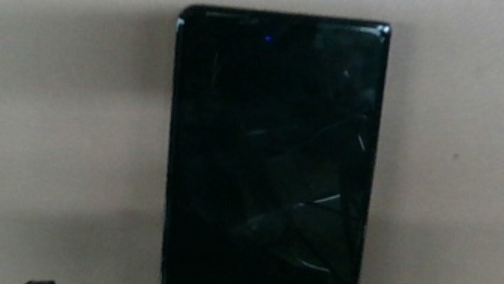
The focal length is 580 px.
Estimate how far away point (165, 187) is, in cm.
21.2
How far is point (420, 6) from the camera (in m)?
0.199
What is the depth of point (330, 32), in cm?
19.0
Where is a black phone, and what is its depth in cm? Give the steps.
Pixel: (278, 92)
Edge pixels: (166, 211), (363, 229)
Span in pixels = sqrt((363 - 166)^2 + (229 - 211)^2) = 198 px
Actual span: about 6.9 cm
Depth = focal length * actual span / span in pixels = 580 * 6.9 / 198 = 20.2 cm
